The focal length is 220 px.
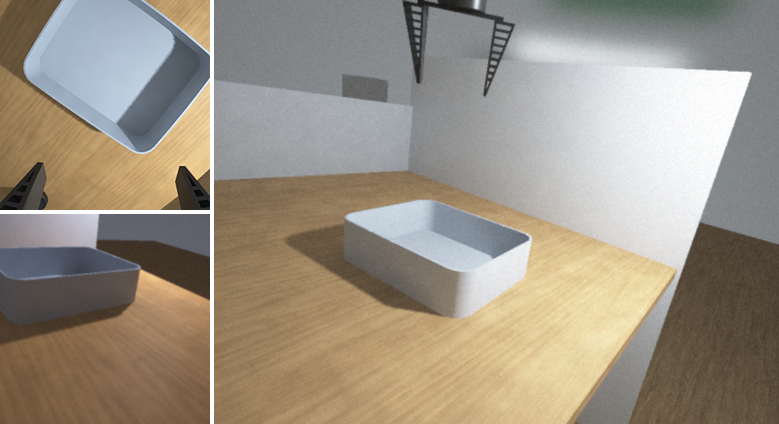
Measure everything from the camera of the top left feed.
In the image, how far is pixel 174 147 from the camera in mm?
533

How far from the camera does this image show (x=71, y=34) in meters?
0.468

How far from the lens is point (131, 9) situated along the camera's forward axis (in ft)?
1.455

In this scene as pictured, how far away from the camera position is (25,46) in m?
0.486

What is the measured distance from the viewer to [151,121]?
0.514 metres

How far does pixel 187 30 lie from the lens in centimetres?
45.0

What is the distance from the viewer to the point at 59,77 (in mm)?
499

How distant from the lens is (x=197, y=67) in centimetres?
46.9

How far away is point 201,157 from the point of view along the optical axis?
0.537 metres
